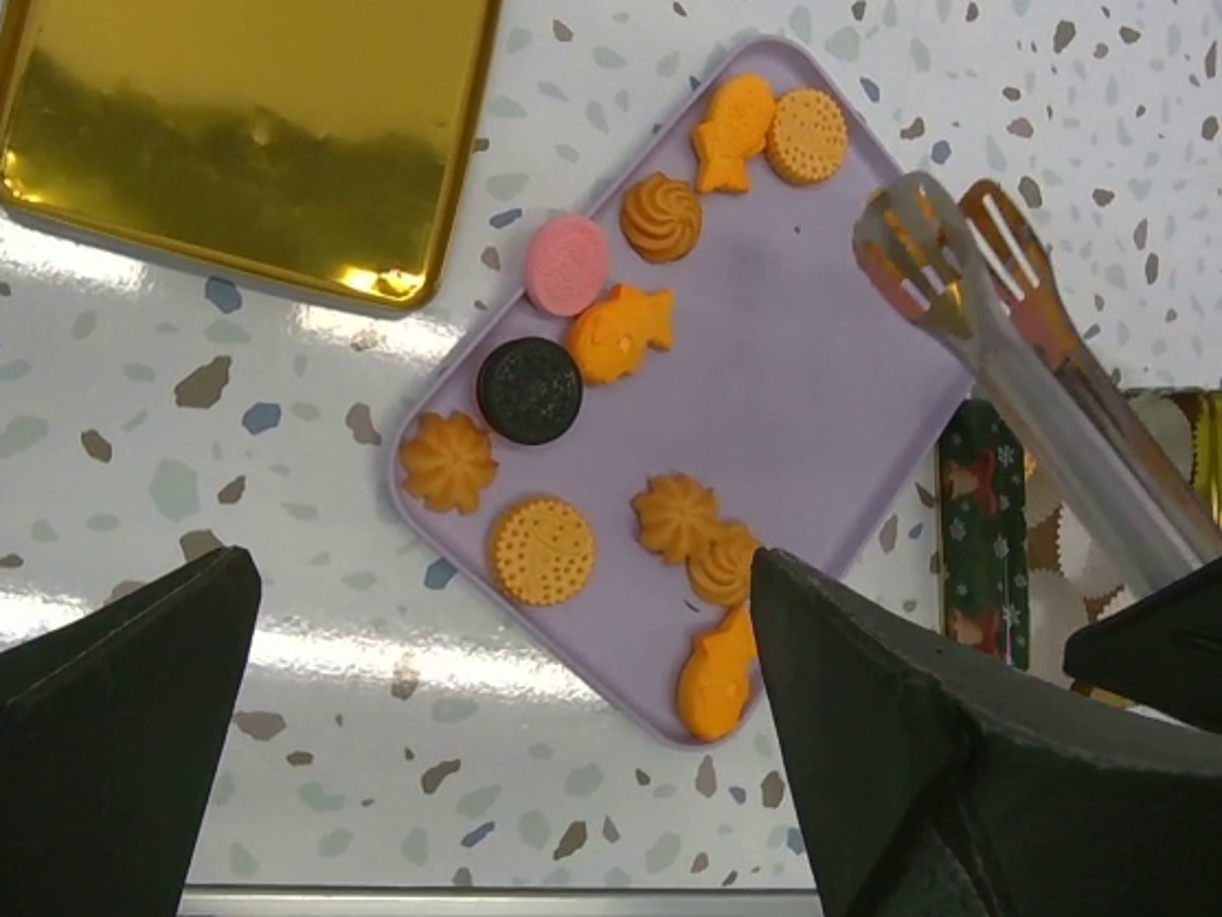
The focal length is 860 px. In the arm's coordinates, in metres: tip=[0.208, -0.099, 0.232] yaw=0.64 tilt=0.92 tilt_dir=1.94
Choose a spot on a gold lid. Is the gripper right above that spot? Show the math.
Gold lid: pixel (238, 91)
Spot straight below the gripper: (338, 500)
Gap right in the image ≈ -0.043 m
Gap up in the image ≈ 0.164 m
Image right, in the arm's axes = (cos(yaw), sin(yaw)) = (cos(0.64), sin(0.64)) = (0.802, 0.597)
Image up, in the arm's axes = (-sin(yaw), cos(yaw)) = (-0.597, 0.802)
Move = gap right * image right + gap up * image up = -0.043 * (0.802, 0.597) + 0.164 * (-0.597, 0.802) = (-0.132, 0.106) m
Goal = tip + move = (0.208, -0.099) + (-0.132, 0.106) = (0.076, 0.007) m
Distance to move = sqrt((-0.132)^2 + 0.106^2) = 0.169 m
Lined up (within 0.02 m)? 0.169 >= 0.02, so no
